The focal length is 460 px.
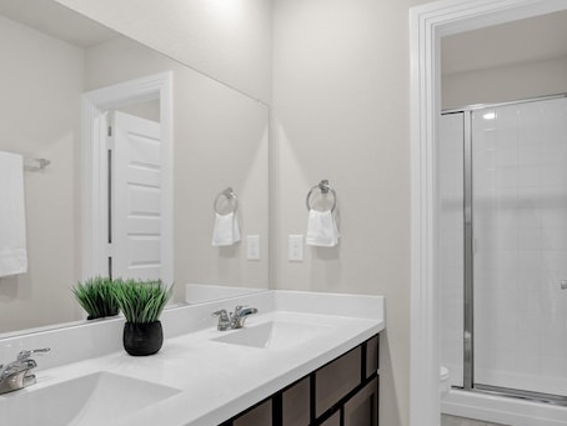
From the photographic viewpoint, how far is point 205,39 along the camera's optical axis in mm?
2007

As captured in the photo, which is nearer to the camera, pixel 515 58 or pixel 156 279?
pixel 156 279

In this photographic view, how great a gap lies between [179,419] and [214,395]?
0.46 feet

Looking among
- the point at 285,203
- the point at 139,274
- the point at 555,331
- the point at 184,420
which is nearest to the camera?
the point at 184,420

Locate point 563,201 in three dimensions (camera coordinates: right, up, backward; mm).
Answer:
(1952, 75, -3262)

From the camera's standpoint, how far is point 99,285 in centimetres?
144

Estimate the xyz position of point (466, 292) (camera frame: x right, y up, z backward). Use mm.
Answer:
(1348, -592, -3418)

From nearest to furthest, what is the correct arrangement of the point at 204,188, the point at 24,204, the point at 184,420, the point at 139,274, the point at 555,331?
the point at 184,420, the point at 24,204, the point at 139,274, the point at 204,188, the point at 555,331

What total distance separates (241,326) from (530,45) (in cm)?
269

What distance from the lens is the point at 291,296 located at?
7.51ft

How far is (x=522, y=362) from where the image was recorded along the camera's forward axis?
3.33 m

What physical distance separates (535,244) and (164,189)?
2.79 metres

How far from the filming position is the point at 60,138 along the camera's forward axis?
1364mm

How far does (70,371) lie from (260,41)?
5.83ft

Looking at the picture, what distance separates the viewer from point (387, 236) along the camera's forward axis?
6.80 feet

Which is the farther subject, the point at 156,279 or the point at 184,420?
the point at 156,279

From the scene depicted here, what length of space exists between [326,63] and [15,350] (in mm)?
1773

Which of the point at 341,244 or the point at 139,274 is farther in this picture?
the point at 341,244

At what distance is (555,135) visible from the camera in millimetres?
3275

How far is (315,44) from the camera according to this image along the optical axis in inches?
90.9

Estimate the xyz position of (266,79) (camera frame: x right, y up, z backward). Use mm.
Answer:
(-87, 682, -2399)

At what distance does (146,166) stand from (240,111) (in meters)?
0.69

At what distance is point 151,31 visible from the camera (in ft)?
5.64
